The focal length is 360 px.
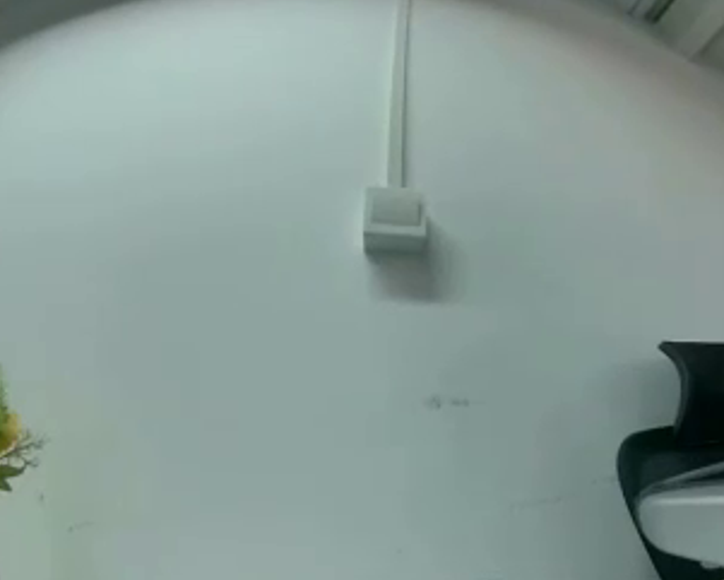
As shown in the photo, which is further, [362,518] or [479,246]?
[479,246]

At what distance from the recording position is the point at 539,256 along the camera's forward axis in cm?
52.9

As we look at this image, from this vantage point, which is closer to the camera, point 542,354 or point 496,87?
point 542,354

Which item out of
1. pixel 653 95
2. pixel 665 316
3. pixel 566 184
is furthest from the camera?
pixel 653 95

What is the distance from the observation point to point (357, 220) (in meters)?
0.557

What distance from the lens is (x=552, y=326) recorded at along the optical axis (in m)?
0.477

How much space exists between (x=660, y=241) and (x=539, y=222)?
0.259 meters

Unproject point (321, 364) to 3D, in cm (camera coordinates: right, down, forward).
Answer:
(-5.3, 9.0, 46.8)

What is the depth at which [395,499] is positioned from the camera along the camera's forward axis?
1.283ft

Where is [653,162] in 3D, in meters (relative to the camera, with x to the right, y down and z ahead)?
(0.593, -0.335, 0.655)

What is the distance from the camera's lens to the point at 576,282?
1.664ft

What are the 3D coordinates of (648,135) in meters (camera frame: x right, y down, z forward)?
(0.614, -0.421, 0.700)

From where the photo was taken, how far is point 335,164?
1.978 feet

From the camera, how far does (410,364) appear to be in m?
0.463

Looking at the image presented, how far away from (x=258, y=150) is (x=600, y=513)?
752 millimetres

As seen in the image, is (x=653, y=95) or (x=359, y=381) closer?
(x=359, y=381)

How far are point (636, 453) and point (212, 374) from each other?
1.793 feet

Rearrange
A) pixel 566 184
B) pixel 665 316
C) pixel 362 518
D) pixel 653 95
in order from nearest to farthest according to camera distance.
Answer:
pixel 362 518, pixel 665 316, pixel 566 184, pixel 653 95

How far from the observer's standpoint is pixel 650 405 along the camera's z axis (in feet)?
1.345

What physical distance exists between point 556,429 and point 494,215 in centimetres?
34.4

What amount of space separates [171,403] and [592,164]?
78.6 cm

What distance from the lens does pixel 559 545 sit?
341mm

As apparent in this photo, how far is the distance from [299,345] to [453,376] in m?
0.199
